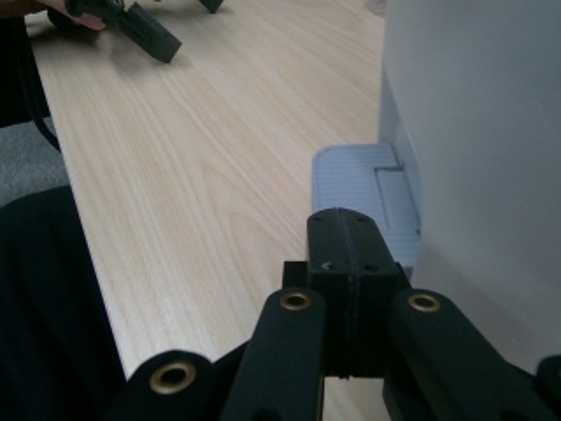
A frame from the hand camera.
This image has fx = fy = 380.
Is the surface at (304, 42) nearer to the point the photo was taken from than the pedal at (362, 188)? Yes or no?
No.
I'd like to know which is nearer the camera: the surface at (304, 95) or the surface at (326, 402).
The surface at (326, 402).
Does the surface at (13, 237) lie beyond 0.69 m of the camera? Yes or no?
No.
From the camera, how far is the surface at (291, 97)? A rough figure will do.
About 0.26 m.
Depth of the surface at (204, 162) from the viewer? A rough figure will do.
About 0.22 m.
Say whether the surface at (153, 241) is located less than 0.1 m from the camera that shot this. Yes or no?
No.
